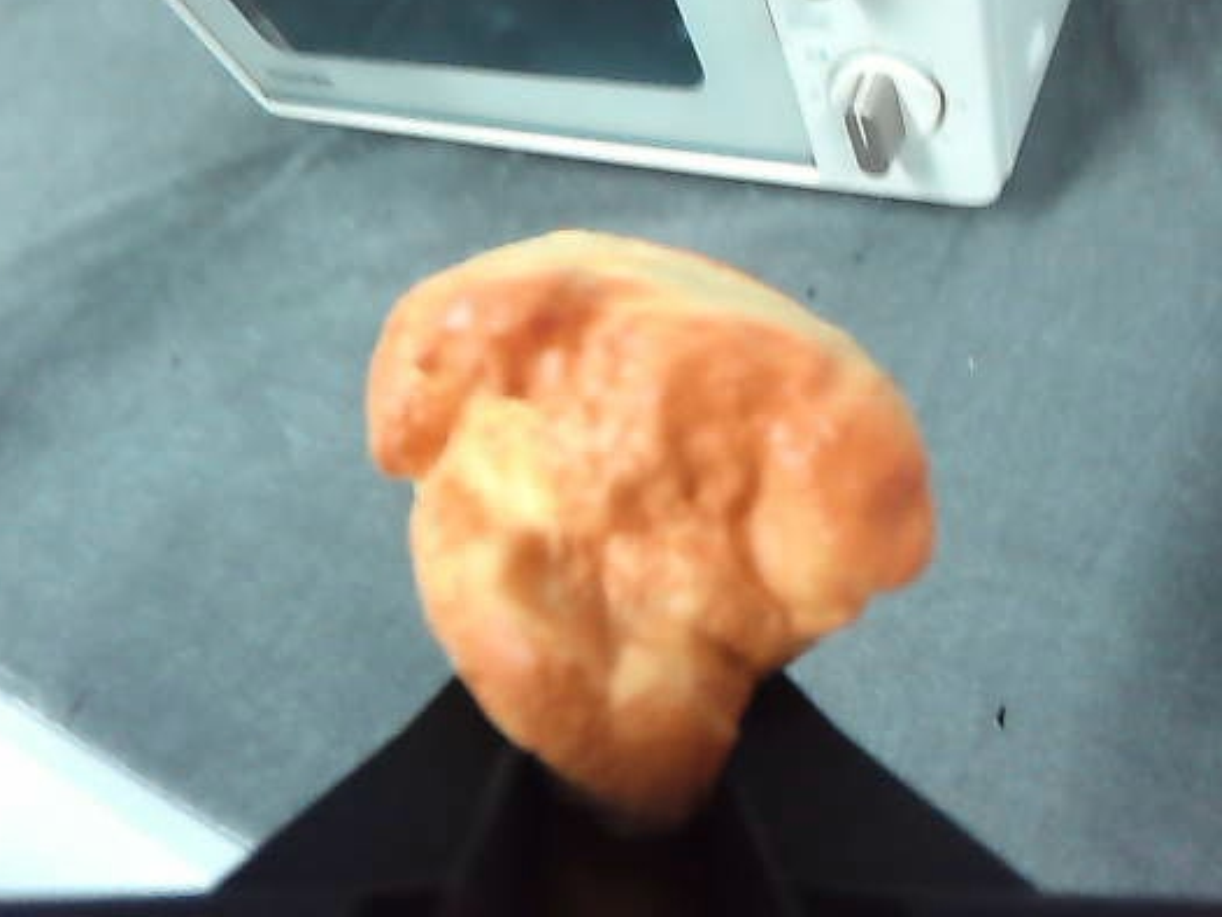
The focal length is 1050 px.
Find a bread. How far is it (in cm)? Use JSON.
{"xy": [643, 499], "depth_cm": 8.1}
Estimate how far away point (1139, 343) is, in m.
0.348
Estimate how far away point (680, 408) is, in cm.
8.2
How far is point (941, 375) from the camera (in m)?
0.366
